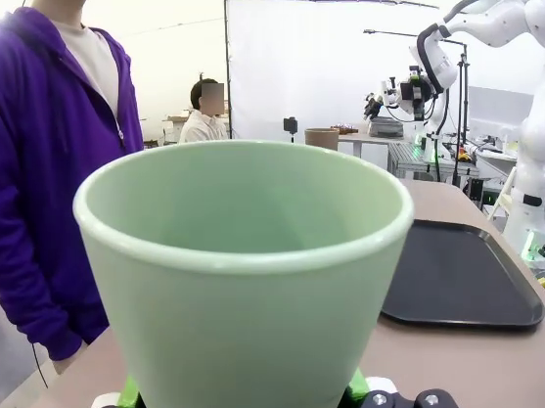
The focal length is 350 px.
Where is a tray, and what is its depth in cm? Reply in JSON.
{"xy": [457, 279], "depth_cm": 46.3}
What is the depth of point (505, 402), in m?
0.250
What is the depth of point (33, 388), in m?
1.360
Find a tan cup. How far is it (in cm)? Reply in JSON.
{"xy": [317, 137], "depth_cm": 81.7}
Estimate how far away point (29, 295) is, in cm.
51.3
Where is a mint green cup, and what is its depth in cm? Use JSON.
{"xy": [311, 217], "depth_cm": 11.5}
